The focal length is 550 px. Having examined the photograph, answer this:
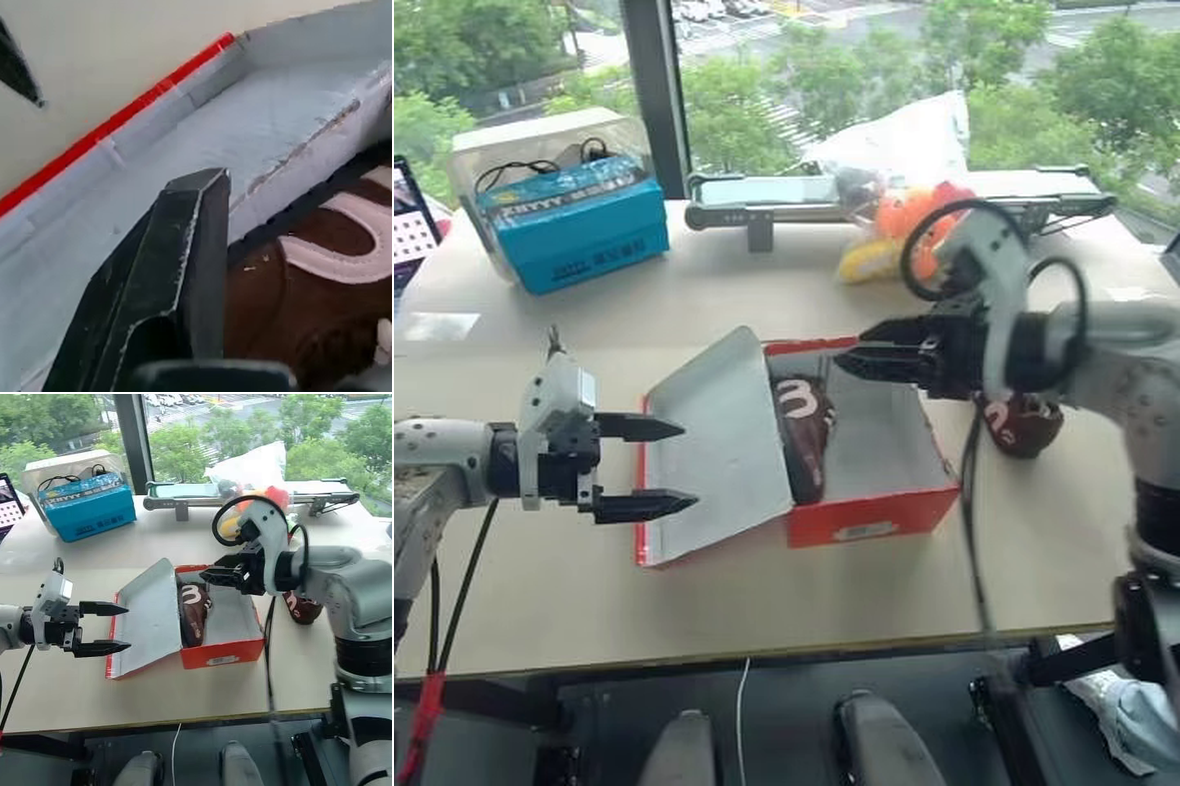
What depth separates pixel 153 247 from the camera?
7.3 cm

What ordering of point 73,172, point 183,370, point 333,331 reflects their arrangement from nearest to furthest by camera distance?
point 183,370
point 333,331
point 73,172

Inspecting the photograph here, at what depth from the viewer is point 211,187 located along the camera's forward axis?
0.09 metres

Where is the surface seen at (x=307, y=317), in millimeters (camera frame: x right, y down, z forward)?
(43, 47, 210)

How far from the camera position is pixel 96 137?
0.30 m

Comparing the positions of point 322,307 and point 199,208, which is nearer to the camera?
point 199,208

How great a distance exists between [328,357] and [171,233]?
0.15 meters

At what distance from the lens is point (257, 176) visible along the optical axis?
0.22m

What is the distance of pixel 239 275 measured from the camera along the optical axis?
0.21 metres

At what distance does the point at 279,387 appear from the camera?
6.0cm

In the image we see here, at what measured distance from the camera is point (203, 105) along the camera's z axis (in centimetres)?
31.4

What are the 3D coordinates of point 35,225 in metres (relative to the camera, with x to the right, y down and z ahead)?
(-0.076, 0.014, 0.280)

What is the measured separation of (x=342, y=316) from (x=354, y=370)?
0.070 ft

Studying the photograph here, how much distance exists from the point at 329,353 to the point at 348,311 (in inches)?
0.68

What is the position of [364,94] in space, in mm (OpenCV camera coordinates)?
(71, -43, 222)

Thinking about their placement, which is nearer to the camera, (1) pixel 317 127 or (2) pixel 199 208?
(2) pixel 199 208

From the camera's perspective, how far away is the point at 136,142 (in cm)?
30.2

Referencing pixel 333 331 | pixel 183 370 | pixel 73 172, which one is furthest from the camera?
pixel 73 172

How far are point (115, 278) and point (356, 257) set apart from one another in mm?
158

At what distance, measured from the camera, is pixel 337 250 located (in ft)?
0.70

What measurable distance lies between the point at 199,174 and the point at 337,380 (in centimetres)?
14.4

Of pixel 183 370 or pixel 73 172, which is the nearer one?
pixel 183 370

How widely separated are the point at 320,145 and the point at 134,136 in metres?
0.12
